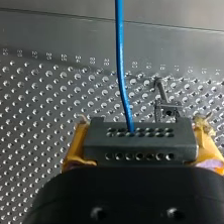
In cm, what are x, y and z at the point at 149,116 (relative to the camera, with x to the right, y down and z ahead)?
(5.8, 0.7, 46.0)

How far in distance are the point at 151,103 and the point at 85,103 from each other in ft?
0.327

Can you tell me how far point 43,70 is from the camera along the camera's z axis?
0.442m

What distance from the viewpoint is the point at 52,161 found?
497 mm

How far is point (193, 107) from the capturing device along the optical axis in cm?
44.9

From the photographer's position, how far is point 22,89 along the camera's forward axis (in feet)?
1.492

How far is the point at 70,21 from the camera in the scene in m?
0.415

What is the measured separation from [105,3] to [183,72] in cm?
14.2

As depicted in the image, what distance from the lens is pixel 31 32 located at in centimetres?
42.4

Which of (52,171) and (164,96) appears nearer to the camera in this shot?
(164,96)

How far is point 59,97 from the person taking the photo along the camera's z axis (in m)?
0.456

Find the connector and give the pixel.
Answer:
(129,123)

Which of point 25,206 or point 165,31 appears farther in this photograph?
point 25,206

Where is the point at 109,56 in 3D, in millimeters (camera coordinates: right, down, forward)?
(-3, -79, 428)

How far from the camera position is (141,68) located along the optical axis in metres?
0.431

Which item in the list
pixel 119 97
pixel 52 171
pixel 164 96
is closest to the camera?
pixel 164 96

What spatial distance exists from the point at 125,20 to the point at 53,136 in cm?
20.7

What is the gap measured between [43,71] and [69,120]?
8.3 cm
